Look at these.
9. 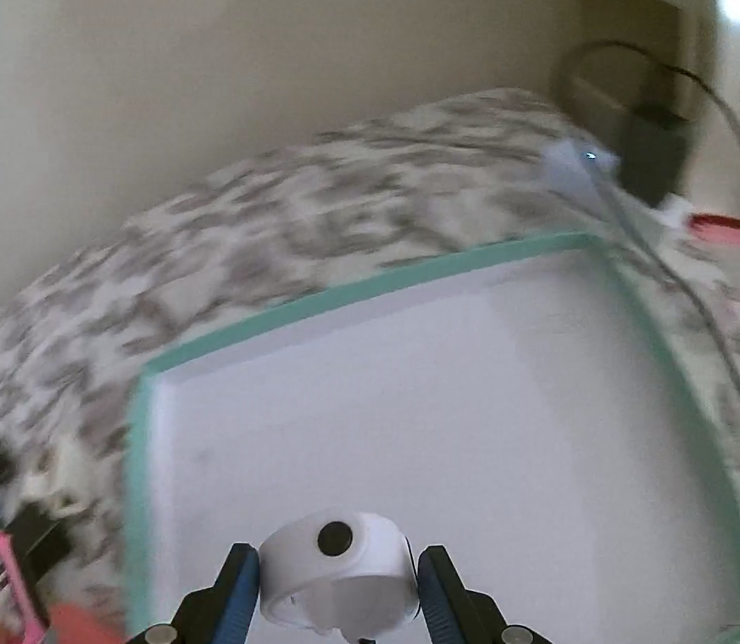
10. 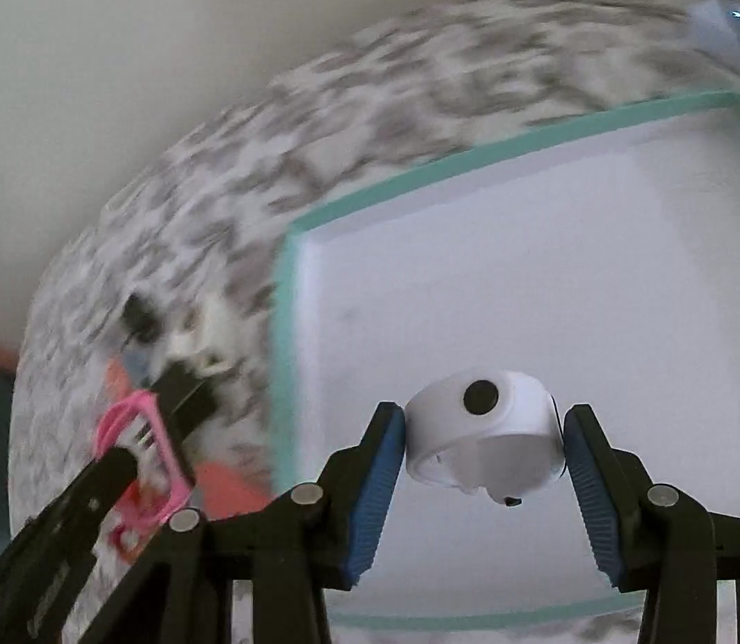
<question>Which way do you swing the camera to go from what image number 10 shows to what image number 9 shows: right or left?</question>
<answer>right</answer>
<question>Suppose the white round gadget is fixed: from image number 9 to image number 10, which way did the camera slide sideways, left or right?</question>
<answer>left</answer>
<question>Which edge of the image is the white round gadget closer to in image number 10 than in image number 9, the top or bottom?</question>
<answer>top</answer>
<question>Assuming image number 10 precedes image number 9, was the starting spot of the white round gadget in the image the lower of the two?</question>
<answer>no</answer>
